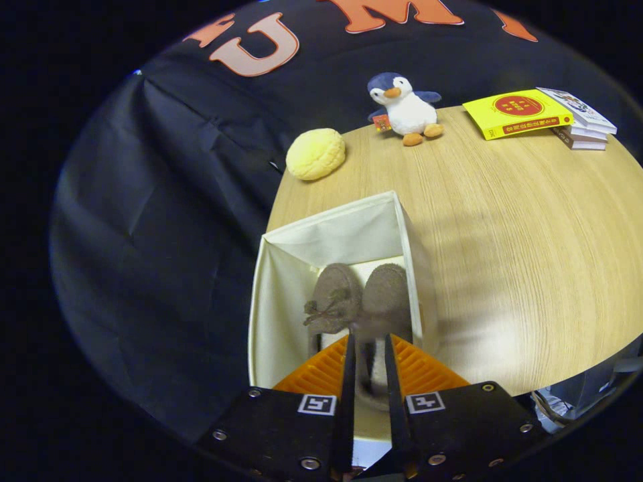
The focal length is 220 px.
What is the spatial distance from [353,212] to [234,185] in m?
0.815

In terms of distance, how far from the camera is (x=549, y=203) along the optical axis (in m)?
0.215

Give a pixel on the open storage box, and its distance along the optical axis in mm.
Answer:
[332, 233], 272 mm

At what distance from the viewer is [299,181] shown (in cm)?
62.5

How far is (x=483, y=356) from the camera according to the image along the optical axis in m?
0.198

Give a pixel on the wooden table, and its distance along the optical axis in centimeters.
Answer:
(534,254), 21.2 centimeters

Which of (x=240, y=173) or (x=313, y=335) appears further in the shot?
(x=240, y=173)

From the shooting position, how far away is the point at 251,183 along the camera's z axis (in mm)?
944

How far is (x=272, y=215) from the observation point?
61.4 centimetres

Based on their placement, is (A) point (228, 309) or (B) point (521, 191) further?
(A) point (228, 309)

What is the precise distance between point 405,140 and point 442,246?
1.041 feet

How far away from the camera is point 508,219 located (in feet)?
0.850

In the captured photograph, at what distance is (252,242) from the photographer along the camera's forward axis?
1.021 metres

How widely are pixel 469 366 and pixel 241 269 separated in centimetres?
88.1

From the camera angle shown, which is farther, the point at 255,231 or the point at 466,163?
the point at 255,231

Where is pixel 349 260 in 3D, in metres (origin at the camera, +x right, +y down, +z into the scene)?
(0.042, 0.033, 0.332)

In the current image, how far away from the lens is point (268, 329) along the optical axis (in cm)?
24.4

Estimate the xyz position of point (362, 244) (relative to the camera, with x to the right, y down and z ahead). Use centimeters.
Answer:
(5.4, 0.4, 28.6)

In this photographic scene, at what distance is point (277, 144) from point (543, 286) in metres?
1.071
